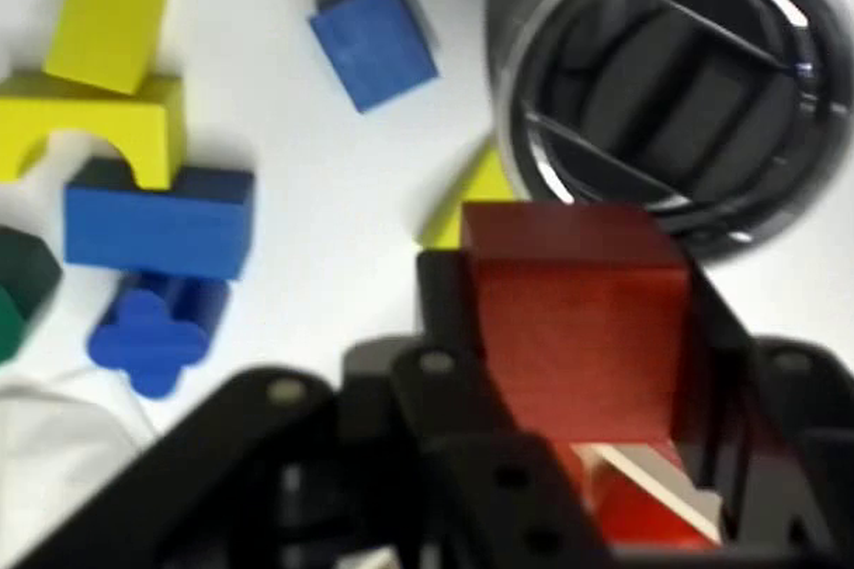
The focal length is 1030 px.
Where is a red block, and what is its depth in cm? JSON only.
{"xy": [576, 335], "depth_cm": 14.7}
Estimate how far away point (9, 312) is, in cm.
34.7
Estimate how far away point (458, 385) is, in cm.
12.2
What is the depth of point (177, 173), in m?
0.360
